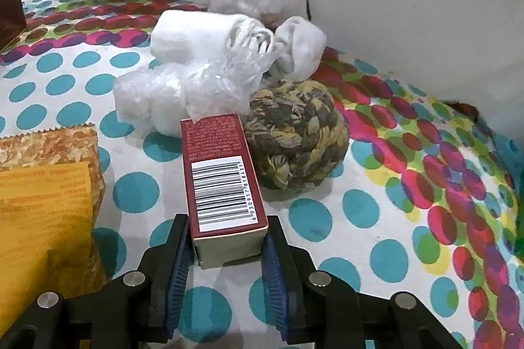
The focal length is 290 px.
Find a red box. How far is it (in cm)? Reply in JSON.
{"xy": [221, 181], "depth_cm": 11.3}
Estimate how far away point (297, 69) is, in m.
0.184
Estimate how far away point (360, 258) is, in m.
0.129
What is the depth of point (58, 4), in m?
0.289
